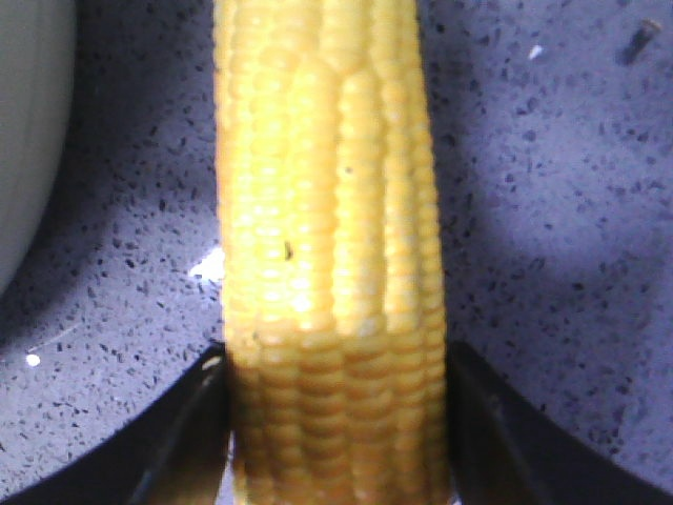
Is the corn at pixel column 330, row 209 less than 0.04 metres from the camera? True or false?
false

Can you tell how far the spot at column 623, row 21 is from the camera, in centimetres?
11.8 centimetres from the camera.

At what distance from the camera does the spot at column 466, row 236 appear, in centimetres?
That's 12.8 centimetres.

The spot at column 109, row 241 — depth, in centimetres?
Looks like 14.2 centimetres.

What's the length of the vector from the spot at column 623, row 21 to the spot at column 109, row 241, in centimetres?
About 13.9 centimetres, straight-line.

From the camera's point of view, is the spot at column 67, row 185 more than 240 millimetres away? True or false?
false

